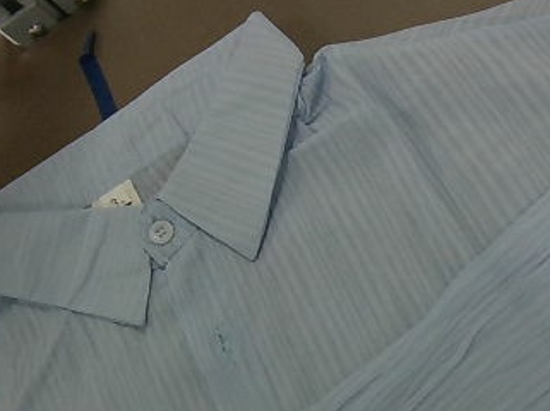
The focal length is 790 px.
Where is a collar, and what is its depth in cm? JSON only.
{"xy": [33, 242], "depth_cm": 41.7}
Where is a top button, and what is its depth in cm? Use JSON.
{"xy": [161, 230], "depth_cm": 39.3}
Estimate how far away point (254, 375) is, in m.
0.360
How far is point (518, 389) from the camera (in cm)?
31.4
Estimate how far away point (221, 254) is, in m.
0.382
